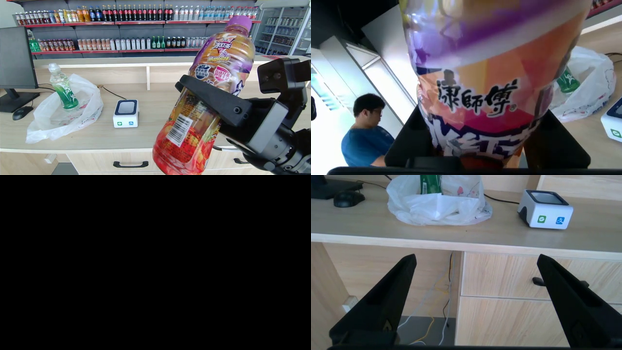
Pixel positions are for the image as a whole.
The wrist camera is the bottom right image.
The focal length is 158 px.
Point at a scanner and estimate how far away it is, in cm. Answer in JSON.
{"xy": [546, 209], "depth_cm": 35.1}
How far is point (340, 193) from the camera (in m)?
0.413
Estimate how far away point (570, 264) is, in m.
0.329
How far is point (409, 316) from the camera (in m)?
1.168
